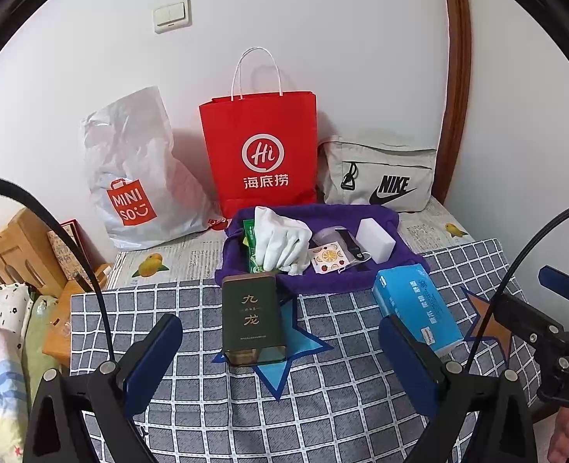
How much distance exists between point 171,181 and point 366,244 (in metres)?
0.391

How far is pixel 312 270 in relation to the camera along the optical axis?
1.383 ft

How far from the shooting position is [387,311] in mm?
327

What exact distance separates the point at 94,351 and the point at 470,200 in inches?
41.85

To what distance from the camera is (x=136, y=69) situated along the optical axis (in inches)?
15.74

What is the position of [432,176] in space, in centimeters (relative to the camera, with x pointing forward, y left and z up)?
(55.1, -40.3, 15.6)

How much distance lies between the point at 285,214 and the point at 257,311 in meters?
0.277

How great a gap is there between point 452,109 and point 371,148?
398 millimetres

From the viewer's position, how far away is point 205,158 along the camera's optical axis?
59.0 cm

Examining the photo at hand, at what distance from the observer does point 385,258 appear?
425 millimetres

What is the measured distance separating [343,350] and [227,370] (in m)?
0.168

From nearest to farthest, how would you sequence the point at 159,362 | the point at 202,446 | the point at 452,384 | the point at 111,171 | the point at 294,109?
the point at 452,384 → the point at 159,362 → the point at 202,446 → the point at 111,171 → the point at 294,109

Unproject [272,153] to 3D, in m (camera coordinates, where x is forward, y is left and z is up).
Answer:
(0.471, 0.025, 0.159)

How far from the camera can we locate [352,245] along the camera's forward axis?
0.461m

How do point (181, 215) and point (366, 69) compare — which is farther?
point (366, 69)

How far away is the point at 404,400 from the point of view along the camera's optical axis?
23.4 centimetres

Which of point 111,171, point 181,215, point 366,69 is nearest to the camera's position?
point 111,171

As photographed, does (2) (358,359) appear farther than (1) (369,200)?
No

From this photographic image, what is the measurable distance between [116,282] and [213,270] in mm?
225

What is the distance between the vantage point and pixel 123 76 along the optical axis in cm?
39.8

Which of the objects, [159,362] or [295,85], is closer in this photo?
[159,362]

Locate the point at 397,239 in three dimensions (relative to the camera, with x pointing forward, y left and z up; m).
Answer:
(0.445, -0.228, -0.012)

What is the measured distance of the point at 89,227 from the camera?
0.611 m
